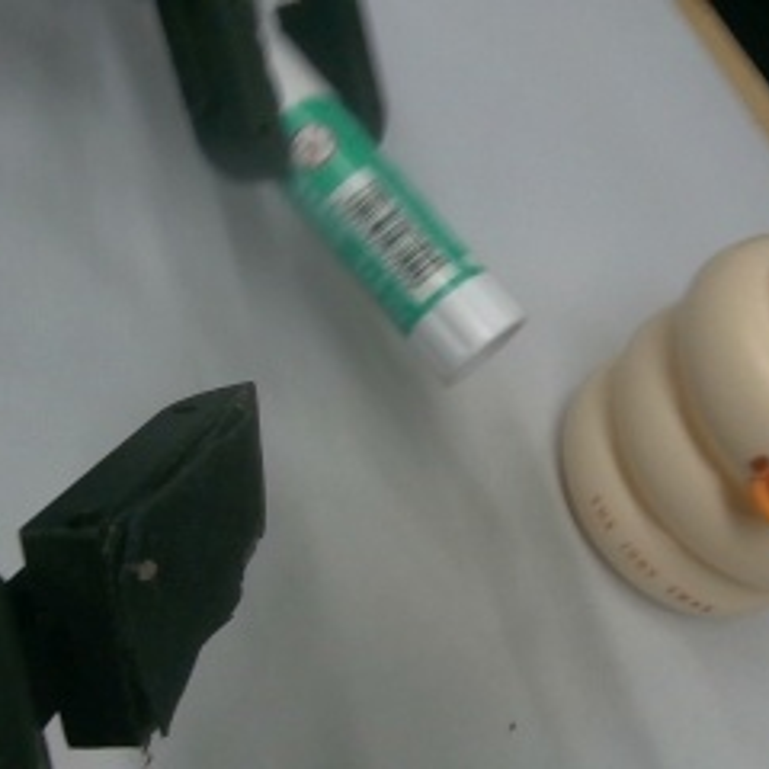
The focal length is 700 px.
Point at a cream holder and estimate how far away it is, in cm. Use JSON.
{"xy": [700, 408], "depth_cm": 18.7}
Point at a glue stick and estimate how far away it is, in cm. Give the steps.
Position in the image: (450, 305)
Endpoints: (329, 239), (402, 176)
Apparent span = √((402 - 329)² + (239 - 176)²) = 96 px
True span ≈ 2.2 cm
Distance = focal length × true span / apparent span = 700 × 2.2 / 96 = 16.0 cm
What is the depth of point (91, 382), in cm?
20.0
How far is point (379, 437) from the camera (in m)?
0.23
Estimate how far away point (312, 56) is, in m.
0.17
